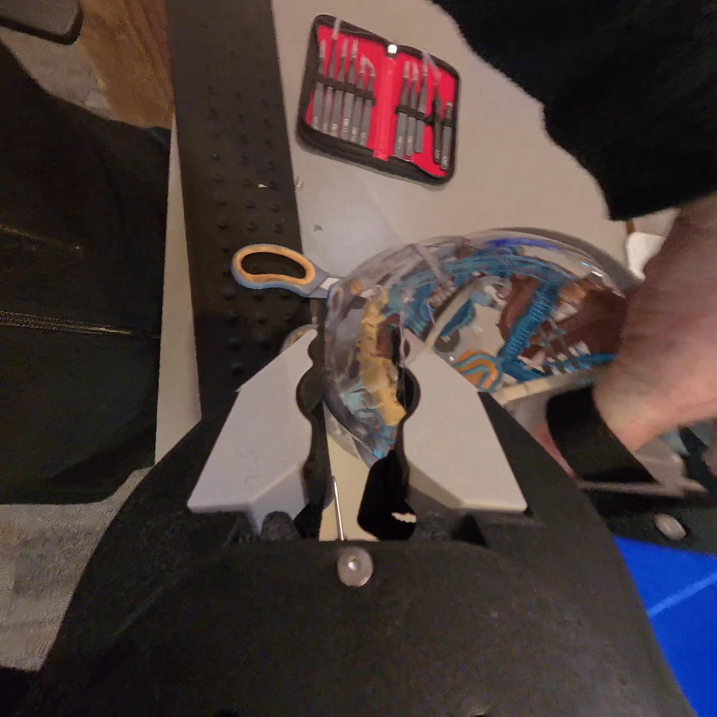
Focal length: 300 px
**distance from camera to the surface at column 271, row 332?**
27 centimeters

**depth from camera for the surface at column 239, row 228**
27 centimeters

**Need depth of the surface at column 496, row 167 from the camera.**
38 centimeters

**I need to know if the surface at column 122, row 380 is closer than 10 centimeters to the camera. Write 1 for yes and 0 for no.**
0

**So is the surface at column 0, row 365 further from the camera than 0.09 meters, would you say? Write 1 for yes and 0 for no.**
1

